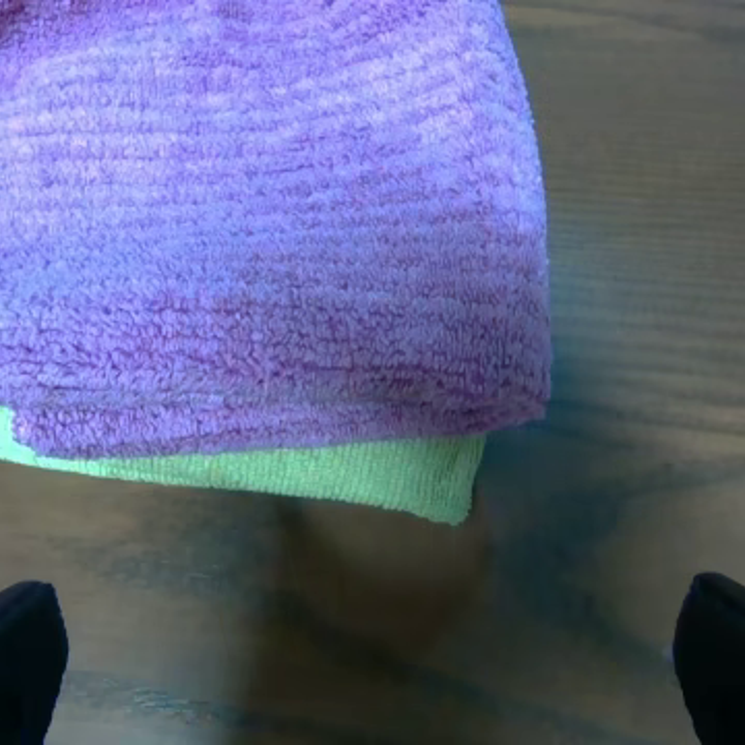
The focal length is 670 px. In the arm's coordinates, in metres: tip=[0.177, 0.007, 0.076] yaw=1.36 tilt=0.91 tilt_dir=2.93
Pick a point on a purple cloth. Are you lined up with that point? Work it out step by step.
Purple cloth: pixel (193, 255)
Going straight down, the gripper lands at: (350, 654)
Error right in the picture ≈ -0.036 m
Error up in the picture ≈ 0.076 m
Picture right, in the arm's axes = (cos(yaw), sin(yaw)) = (cos(1.36), sin(1.36)) = (0.209, 0.978)
Picture up, in the arm's axes = (-sin(yaw), cos(yaw)) = (-0.978, 0.209)
Move = error right · picture right + error up · picture up = -0.036 · (0.209, 0.978) + 0.076 · (-0.978, 0.209) = (-0.082, -0.019) m
Goal = tip + move = (0.177, 0.007) + (-0.082, -0.019) = (0.095, -0.012) m
Length of the move = √((-0.082)² + (-0.019)²) = 0.084 m
Lined up (within 0.02 m)? 0.084 ≥ 0.02, so no
